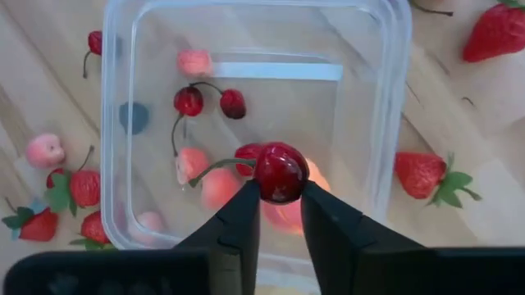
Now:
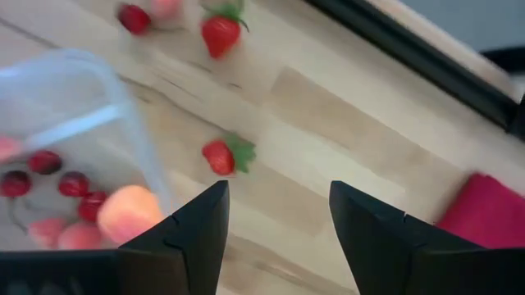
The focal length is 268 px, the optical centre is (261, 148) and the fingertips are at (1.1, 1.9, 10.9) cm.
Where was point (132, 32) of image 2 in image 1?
out of view
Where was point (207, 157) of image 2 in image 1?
[403, 170]
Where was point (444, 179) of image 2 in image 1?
out of view
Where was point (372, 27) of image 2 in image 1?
out of view
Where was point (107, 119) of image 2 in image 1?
[321, 78]
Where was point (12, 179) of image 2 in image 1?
[190, 96]
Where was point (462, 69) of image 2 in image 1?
out of view
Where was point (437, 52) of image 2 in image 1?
out of view
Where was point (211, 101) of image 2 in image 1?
[430, 108]
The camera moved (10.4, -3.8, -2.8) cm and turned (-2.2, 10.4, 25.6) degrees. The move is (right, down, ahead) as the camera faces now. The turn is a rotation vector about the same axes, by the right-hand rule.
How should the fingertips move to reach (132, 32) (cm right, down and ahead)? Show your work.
In image 1: out of view, so can't triangulate
Estimated depth ~ 20.7 cm
Right of the camera ~ -10.1 cm
Down from the camera ~ -9.1 cm
Offset = (right, down, depth) - fingertips = (-10.1, -9.1, 20.7) - (1.1, 1.9, 10.9) = (-11.2, -11.0, 9.8) cm
Between the fingers? no
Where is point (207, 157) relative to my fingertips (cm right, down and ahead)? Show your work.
In image 1: (403, 170)
Lens distortion: small
With the camera's turn undone = (403, 170) rotated by (2.2, -10.4, -25.6) degrees = (341, 110)
Disparity in x = 341 - 207 = 134 px
Pixels from centre = 341 - 261 = 80 px
Depth = (focal length * move right - pixels from centre * move ahead) / disparity = (268 * 10.4 - 80 * (-2.8)) / 134 = (2787.2 - (-224)) / 134 = 3011.2 / 134 = 22.5 cm
Right of the camera = (x - centre x) * depth / focal length = (207 - 261) * 22.5 / 268 = -4.5 cm
Down from the camera = (y - centre y) * depth / focal length = (157 - 148) * 22.5 / 268 = 0.8 cm
Offset = (right, down, depth) - fingertips = (-4.5, 0.8, 22.5) - (1.1, 1.9, 10.9) = (-5.6, -1.1, 11.6) cm
Between the fingers? no
